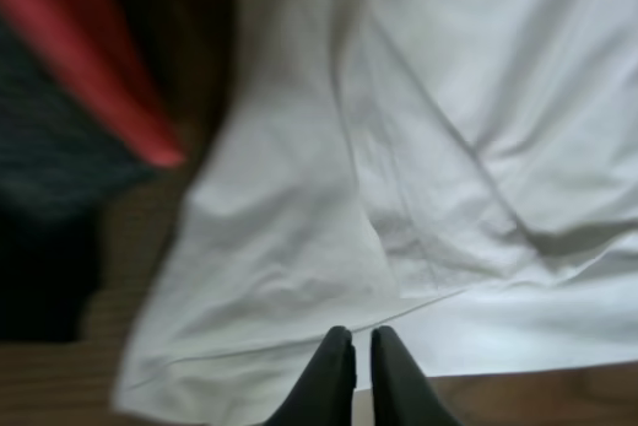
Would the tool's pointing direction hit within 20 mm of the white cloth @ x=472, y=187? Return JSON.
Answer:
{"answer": false}
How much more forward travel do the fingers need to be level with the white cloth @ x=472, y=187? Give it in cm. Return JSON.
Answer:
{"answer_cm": 12.4}
